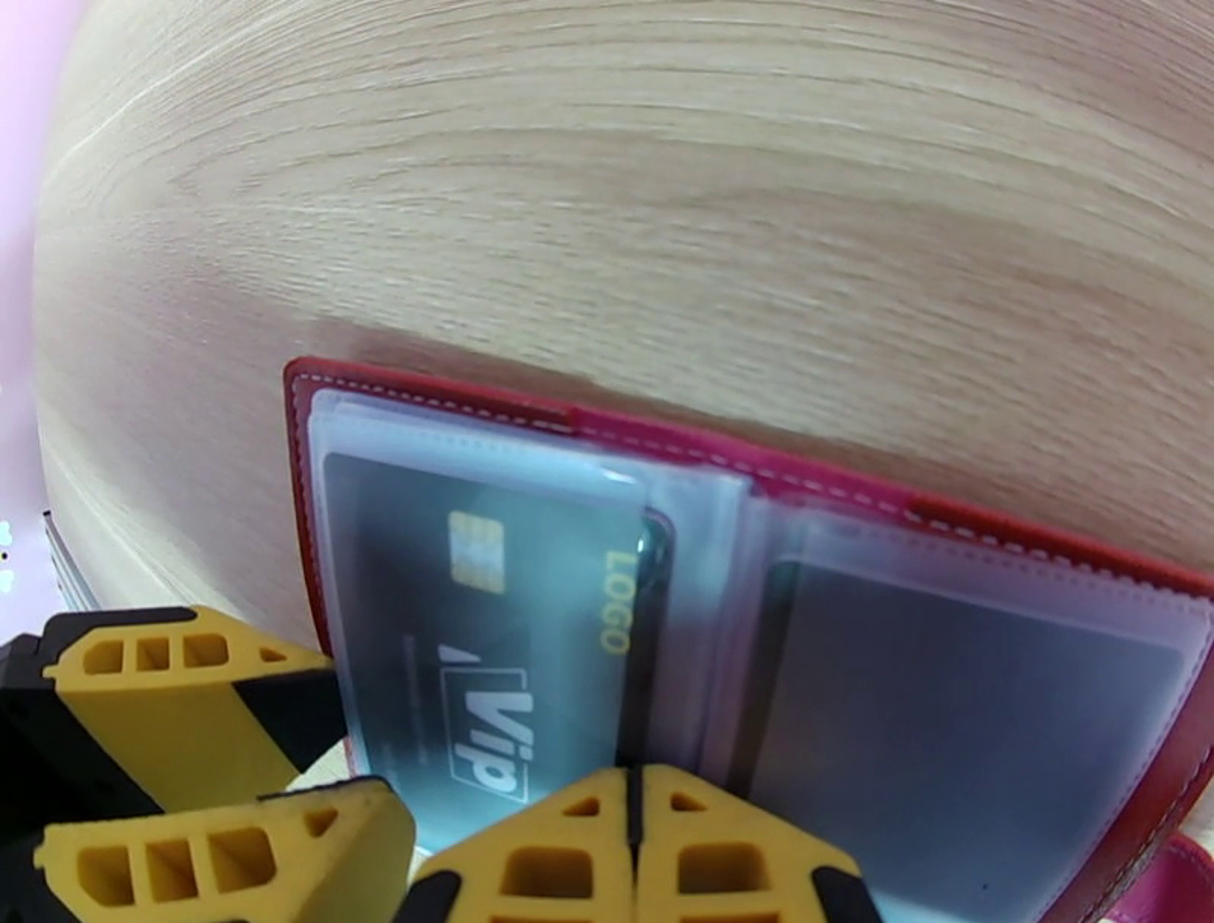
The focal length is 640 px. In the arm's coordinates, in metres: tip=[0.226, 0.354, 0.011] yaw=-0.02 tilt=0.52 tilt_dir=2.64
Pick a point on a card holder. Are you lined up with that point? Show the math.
Card holder: at (559, 591)
Where the gripper would land: (662, 771)
Error right in the picture ≈ -0.012 m
Error up in the picture ≈ 0.035 m
Picture right, in the arm's axes = (cos(yaw), sin(yaw)) = (cos(-0.02), sin(-0.02)) = (1.000, -0.020)
Picture up, in the arm's axes = (-sin(yaw), cos(yaw)) = (0.020, 1.000)
Move = error right × picture right + error up × picture up = -0.012 × (1.000, -0.020) + 0.035 × (0.020, 1.000) = (-0.011, 0.035) m
Goal = tip + move = (0.226, 0.354) + (-0.011, 0.035) = (0.215, 0.389) m
Distance to move = √((-0.011)² + 0.035²) = 0.037 m
Lined up (within 0.02 m)? 0.037 ≥ 0.02, so no
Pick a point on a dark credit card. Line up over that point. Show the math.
Dark credit card: at (503, 611)
Where the gripper would land: (662, 771)
Error right in the picture ≈ -0.021 m
Error up in the picture ≈ 0.030 m
Picture right, in the arm's axes = (cos(yaw), sin(yaw)) = (cos(-0.02), sin(-0.02)) = (1.000, -0.020)
Picture up, in the arm's axes = (-sin(yaw), cos(yaw)) = (0.020, 1.000)
Move = error right × picture right + error up × picture up = -0.021 × (1.000, -0.020) + 0.030 × (0.020, 1.000) = (-0.020, 0.030) m
Goal = tip + move = (0.226, 0.354) + (-0.020, 0.030) = (0.206, 0.384) m
Distance to move = √((-0.020)² + 0.030²) = 0.036 m
Lined up already (within 0.02 m)? 0.036 ≥ 0.02, so no
